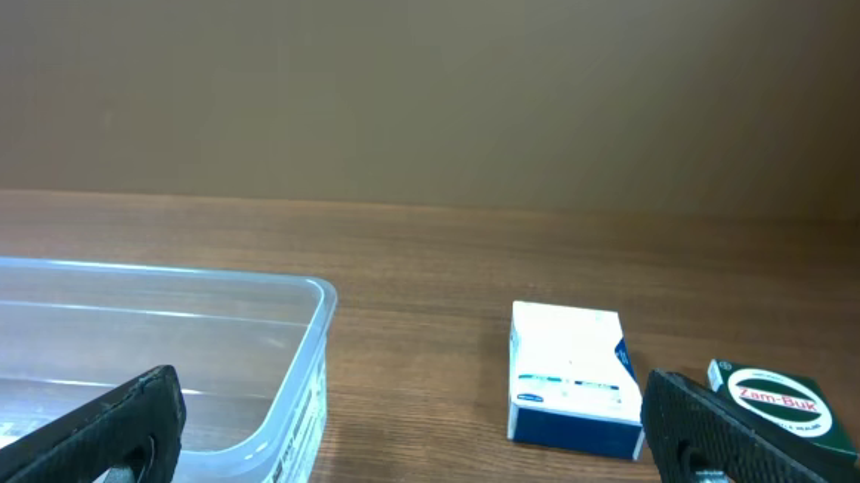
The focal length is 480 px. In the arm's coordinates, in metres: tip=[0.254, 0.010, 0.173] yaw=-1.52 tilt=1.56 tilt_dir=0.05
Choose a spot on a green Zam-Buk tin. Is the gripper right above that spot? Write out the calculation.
Green Zam-Buk tin: at (777, 395)
Spot straight below the gripper: below the image
Offset right in the image: about 0.231 m
Offset up in the image: about 0.158 m
Image right, in the arm's axes = (cos(yaw), sin(yaw)) = (cos(-1.52), sin(-1.52)) = (0.051, -0.999)
Image up, in the arm's axes = (-sin(yaw), cos(yaw)) = (0.999, 0.051)
Move = offset right * image right + offset up * image up = 0.231 * (0.051, -0.999) + 0.158 * (0.999, 0.051) = (0.170, -0.223) m
Target = tip + move = (0.254, 0.010) + (0.170, -0.223) = (0.424, -0.213) m
Length of the move = sqrt(0.170^2 + (-0.223)^2) = 0.280 m
Lined up (within 0.02 m)? 0.280 >= 0.02, so no
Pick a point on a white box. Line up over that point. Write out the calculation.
White box: at (571, 372)
Spot straight below the gripper: below the image
Offset right in the image: about 0.095 m
Offset up in the image: about 0.161 m
Image right, in the arm's axes = (cos(yaw), sin(yaw)) = (cos(-1.52), sin(-1.52)) = (0.051, -0.999)
Image up, in the arm's axes = (-sin(yaw), cos(yaw)) = (0.999, 0.051)
Move = offset right * image right + offset up * image up = 0.095 * (0.051, -0.999) + 0.161 * (0.999, 0.051) = (0.166, -0.087) m
Target = tip + move = (0.254, 0.010) + (0.166, -0.087) = (0.420, -0.077) m
Length of the move = sqrt(0.166^2 + (-0.087)^2) = 0.187 m
Already lined up (within 0.02 m)? 0.187 >= 0.02, so no
